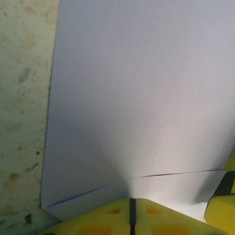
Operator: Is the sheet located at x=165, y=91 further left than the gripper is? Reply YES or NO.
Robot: NO.
